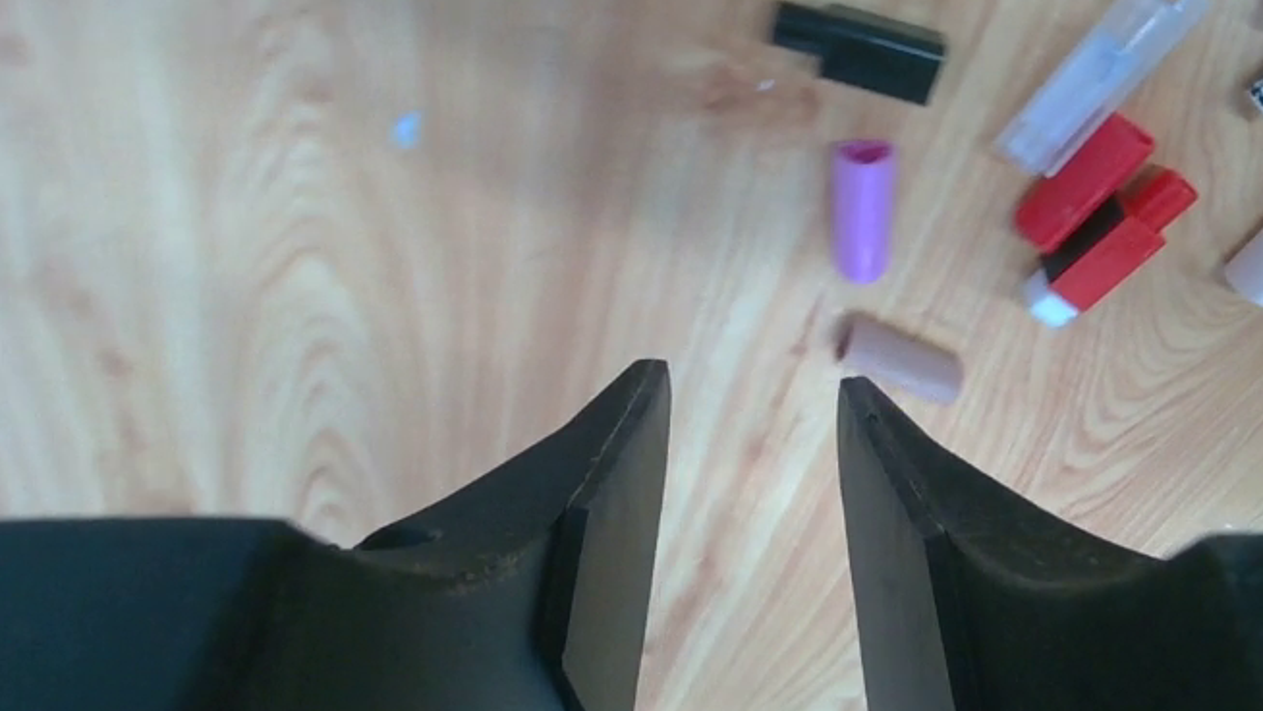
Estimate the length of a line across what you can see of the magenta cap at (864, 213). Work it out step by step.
True size ≈ 3.2 cm
Edges: (864, 140), (864, 283)
Size in pixels = 283 - 140 = 143 px
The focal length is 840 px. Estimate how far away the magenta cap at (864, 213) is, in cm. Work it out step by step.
Depth = focal length * true size / size in pixels = 840 * 3.2 / 143 = 18.8 cm
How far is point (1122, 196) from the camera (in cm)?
17.7
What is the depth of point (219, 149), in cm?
20.1
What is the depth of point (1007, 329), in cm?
20.2
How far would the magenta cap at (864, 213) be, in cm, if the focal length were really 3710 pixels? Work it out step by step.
Depth = focal length * true size / size in pixels = 3710 * 3.2 / 143 = 83.0 cm
